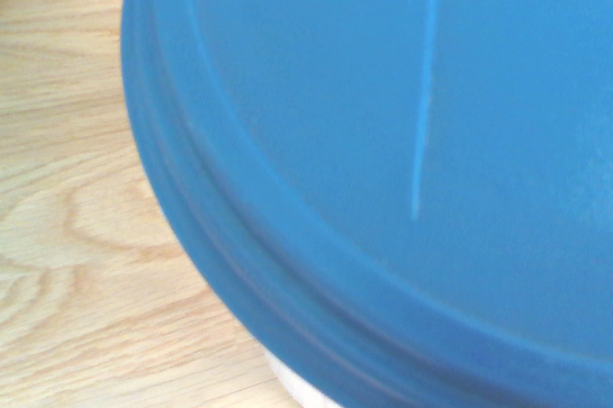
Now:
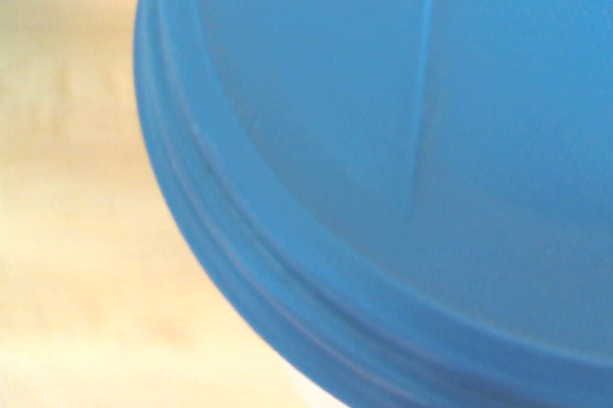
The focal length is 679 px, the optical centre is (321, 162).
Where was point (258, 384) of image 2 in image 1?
out of view
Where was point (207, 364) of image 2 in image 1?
out of view
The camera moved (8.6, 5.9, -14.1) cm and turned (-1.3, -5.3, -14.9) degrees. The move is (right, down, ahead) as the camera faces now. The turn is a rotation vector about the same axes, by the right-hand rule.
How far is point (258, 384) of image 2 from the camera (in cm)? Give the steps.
Same point in image 1: out of view, so can't triangulate
Depth by eye ≈ 40.1 cm
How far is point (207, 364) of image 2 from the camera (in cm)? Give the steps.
Same point in image 1: out of view, so can't triangulate
Depth by eye ≈ 40.3 cm
